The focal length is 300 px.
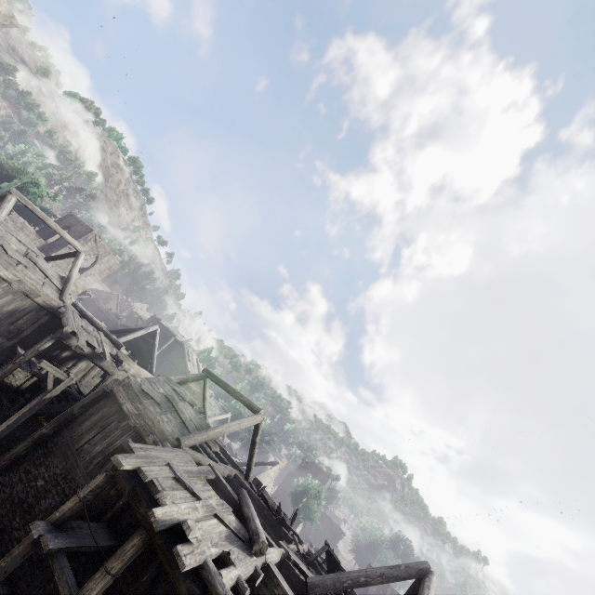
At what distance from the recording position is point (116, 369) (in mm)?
19641

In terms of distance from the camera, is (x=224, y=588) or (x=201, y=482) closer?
(x=224, y=588)

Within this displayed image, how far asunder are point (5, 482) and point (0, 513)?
1084 mm

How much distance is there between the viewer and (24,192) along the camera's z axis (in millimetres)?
34281

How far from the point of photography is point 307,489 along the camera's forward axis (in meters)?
41.8

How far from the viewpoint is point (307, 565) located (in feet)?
39.4

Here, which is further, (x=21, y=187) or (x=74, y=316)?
(x=21, y=187)

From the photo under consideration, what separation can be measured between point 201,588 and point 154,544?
1.62 meters

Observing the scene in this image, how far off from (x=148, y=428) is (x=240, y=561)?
6.33m

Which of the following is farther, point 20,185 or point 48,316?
point 20,185

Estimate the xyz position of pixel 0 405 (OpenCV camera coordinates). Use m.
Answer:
(-15.43, 5.63, 15.45)

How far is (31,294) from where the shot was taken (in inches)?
651

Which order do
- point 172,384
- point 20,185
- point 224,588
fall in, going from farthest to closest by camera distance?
point 20,185 > point 172,384 > point 224,588

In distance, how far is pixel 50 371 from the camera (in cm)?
1140

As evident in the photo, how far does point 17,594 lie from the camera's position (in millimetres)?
9156

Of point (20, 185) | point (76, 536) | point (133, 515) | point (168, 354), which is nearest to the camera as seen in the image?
point (76, 536)

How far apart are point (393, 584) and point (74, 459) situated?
60697mm

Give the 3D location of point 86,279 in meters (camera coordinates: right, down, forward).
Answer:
(-25.92, -2.23, 36.62)

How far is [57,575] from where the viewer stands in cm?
746

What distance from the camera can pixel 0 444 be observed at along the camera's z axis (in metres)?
14.5

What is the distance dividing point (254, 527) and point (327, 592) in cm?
372

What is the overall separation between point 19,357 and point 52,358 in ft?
10.3

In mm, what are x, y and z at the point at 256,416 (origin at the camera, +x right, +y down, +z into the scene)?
(-2133, 6158, 15336)
